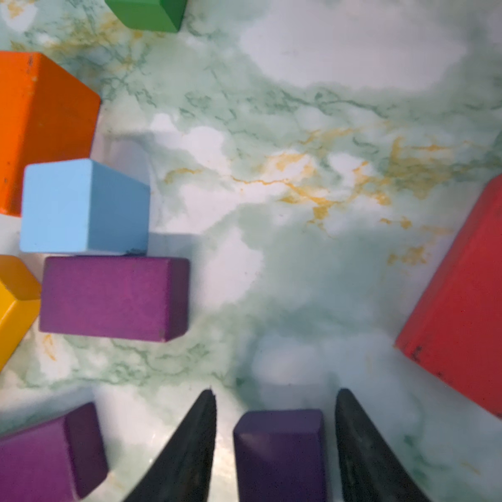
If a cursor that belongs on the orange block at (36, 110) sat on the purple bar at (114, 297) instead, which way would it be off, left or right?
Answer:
right
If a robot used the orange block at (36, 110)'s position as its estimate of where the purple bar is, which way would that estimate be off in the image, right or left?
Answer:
left
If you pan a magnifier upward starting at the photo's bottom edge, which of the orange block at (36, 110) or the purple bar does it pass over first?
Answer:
the purple bar
